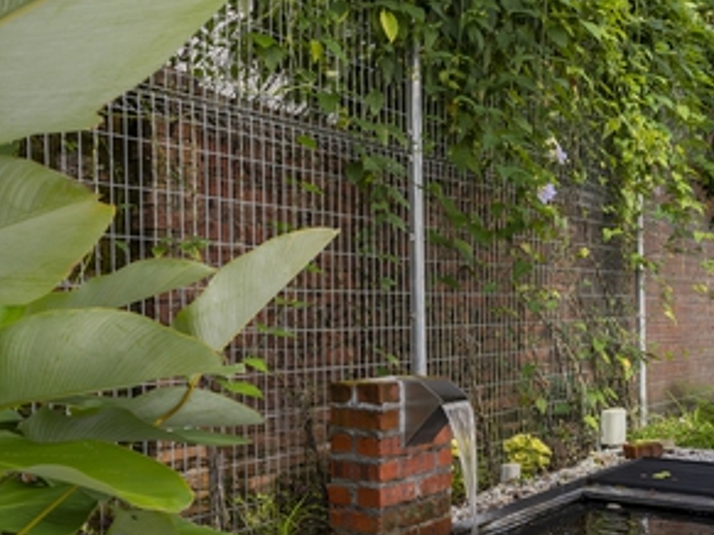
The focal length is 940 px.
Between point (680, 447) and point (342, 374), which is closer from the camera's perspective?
point (342, 374)

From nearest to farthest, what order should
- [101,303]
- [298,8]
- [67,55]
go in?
1. [67,55]
2. [101,303]
3. [298,8]

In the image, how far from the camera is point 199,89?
3.20 metres

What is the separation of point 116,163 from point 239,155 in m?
0.47

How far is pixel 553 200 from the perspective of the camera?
4.93m

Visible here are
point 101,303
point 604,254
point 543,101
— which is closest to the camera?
point 101,303

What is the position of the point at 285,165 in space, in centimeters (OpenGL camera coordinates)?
(-24, 36, -347)

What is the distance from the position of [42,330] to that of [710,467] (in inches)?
169

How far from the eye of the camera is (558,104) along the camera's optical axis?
4.74 m

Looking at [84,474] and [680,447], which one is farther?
[680,447]

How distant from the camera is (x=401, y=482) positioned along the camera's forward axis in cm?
328

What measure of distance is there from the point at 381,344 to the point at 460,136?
3.32ft

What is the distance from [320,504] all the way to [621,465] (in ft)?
6.47

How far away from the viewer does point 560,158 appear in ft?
16.0

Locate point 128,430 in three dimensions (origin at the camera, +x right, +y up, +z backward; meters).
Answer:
(-0.27, -0.20, -1.16)

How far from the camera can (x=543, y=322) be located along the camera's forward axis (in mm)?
4896

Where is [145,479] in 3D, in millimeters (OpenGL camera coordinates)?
(-209, -214, -961)

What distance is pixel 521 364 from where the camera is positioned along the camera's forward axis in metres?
4.69

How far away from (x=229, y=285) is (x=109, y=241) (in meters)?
1.83

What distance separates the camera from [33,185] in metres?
0.87

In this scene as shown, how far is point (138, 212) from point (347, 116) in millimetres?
967

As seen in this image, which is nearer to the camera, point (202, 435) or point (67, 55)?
point (67, 55)

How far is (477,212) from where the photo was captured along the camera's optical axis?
14.5 feet
